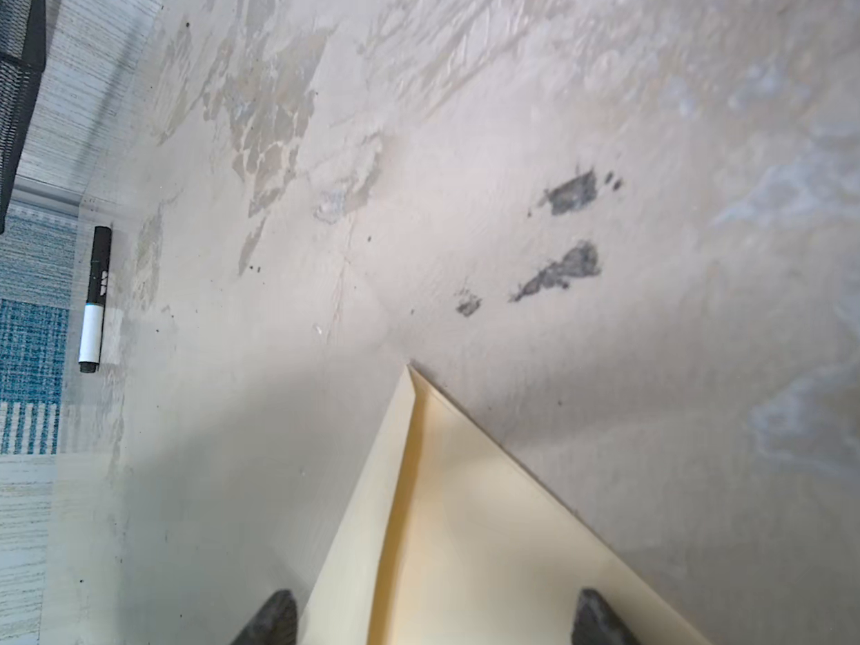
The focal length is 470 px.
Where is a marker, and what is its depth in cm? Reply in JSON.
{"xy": [91, 336], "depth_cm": 47.6}
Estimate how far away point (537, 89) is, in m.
0.126
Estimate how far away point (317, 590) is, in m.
0.170
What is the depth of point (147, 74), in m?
0.464
